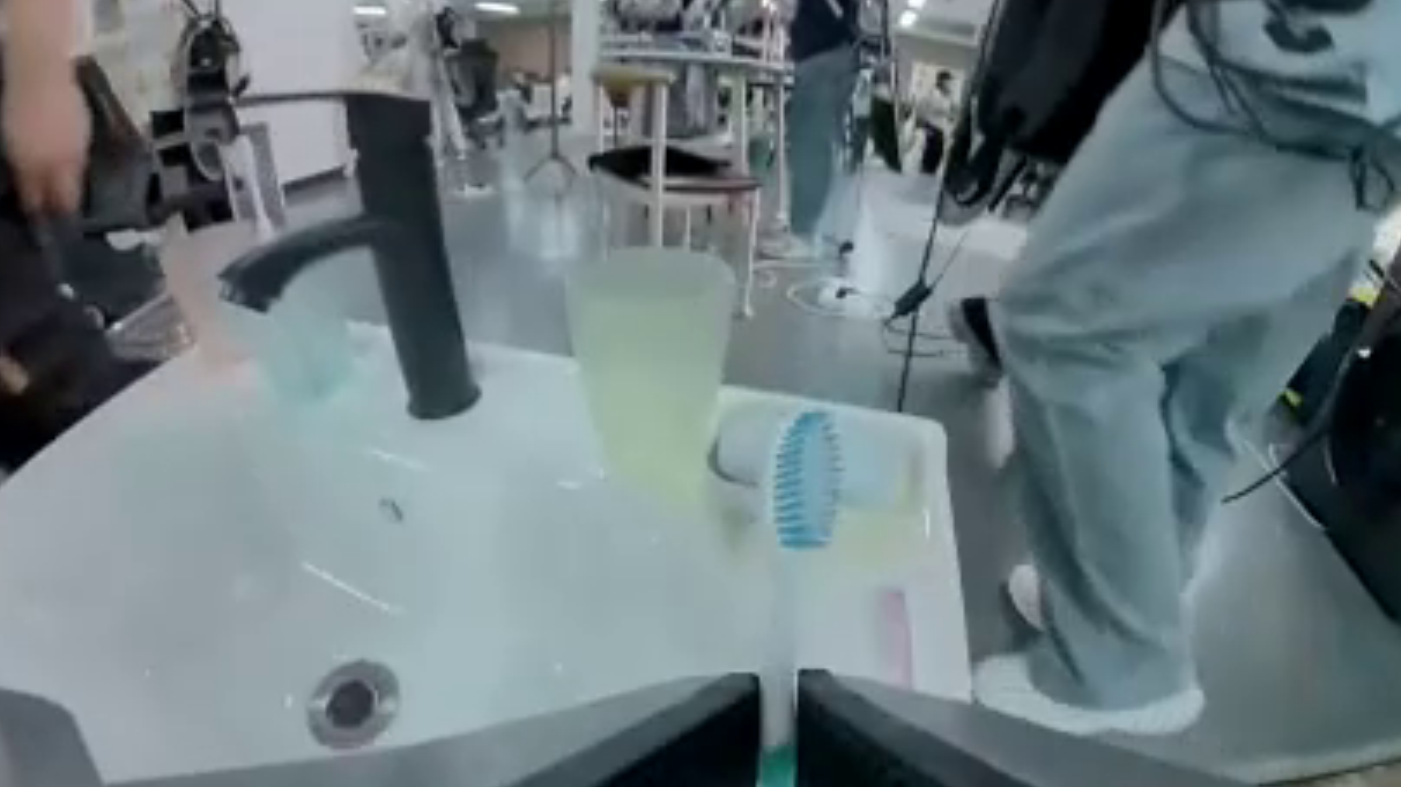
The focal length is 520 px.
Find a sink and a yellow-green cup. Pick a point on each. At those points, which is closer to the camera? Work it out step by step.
Sink: pixel (501, 566), depth ≈ 24.8 cm
Yellow-green cup: pixel (653, 358), depth ≈ 22.3 cm
Compare the depths: 22.3 < 24.8
Closer to the camera: yellow-green cup
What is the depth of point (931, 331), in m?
1.67
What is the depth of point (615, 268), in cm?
25.0
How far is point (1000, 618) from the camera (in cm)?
80.2
